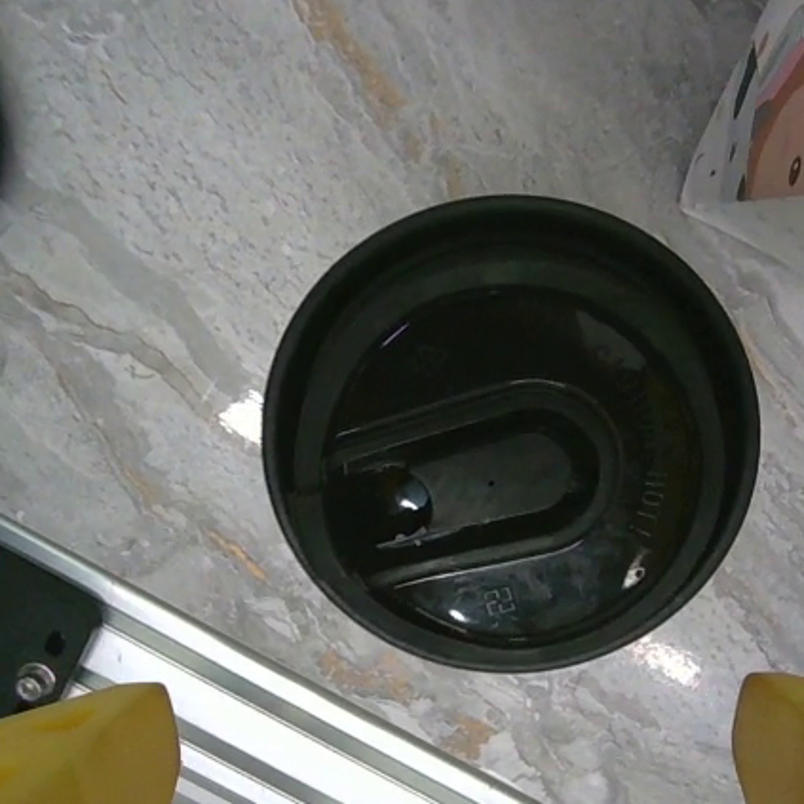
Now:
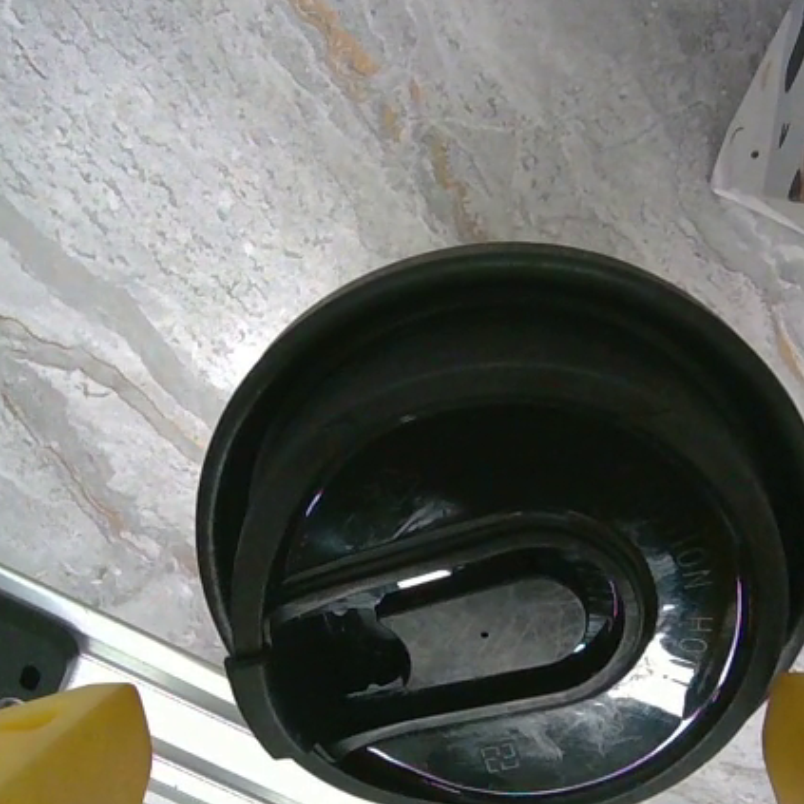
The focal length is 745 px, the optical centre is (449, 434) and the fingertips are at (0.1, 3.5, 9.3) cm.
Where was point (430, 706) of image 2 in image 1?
[446, 549]
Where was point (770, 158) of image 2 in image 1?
[724, 172]
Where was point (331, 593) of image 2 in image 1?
[373, 446]
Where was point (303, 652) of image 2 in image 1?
[347, 500]
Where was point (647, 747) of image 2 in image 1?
[614, 592]
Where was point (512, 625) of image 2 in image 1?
[513, 476]
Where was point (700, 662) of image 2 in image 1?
[657, 516]
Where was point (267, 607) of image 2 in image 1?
[324, 451]
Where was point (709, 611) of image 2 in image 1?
[665, 469]
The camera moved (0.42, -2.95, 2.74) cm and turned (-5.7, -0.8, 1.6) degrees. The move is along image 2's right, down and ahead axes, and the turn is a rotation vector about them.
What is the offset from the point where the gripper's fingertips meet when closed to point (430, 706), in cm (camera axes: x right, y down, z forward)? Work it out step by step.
Same point in image 1: (446, 549)
Lens distortion: small
With the camera's turn undone = (446, 549) rotated by (5.7, 0.8, -1.6) degrees = (459, 474)
Parallax in y = 474 − 706 = -232 px
Pixels from centre = 474 − 434 = 40 px
Depth = (focal length × move down − pixels from centre × move ahead) ÷ parallax = (745 × (-2.95) − 40 × 2.74) ÷ (-232) = (-2197.75 − 109.6) ÷ (-232) = -2307.35 ÷ (-232) = 9.9 cm
Right of the camera = (x − centre x) × depth ÷ focal length = (430 − 449) × 9.9 ÷ 745 = -0.3 cm
Down from the camera = (y − centre y) × depth ÷ focal length = (706 − 434) × 9.9 ÷ 745 = 3.6 cm
From the fingertips = (right, down, depth) − fingertips = (-0.3, 3.6, 9.9) − (0.1, 3.5, 9.3) = (-0.4, 0.1, 0.6) cm
Would closing now pinch that exact spot? maybe
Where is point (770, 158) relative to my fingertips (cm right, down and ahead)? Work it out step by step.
Same point in image 1: (724, 172)
Lens distortion: small
With the camera's turn undone = (724, 172) rotated by (5.7, 0.8, -1.6) degrees = (739, 75)
Parallax in y = 75 − 158 = -83 px
Pixels from centre = 75 − 434 = -359 px
Depth = (focal length × move down − pixels from centre × move ahead) ÷ parallax = (745 × (-2.95) − (-359) × 2.74) ÷ (-83) = (-2197.75 − (-983.66)) ÷ (-83) = -1214.09 ÷ (-83) = 14.6 cm
Right of the camera = (x − centre x) × depth ÷ focal length = (770 − 449) × 14.6 ÷ 745 = 6.3 cm
Down from the camera = (y − centre y) × depth ÷ focal length = (158 − 434) × 14.6 ÷ 745 = -5.4 cm
From the fingertips = (right, down, depth) − fingertips = (6.3, -5.4, 14.6) − (0.1, 3.5, 9.3) = (6.2, -8.9, 5.3) cm
Would closing now pinch that exact spot? no
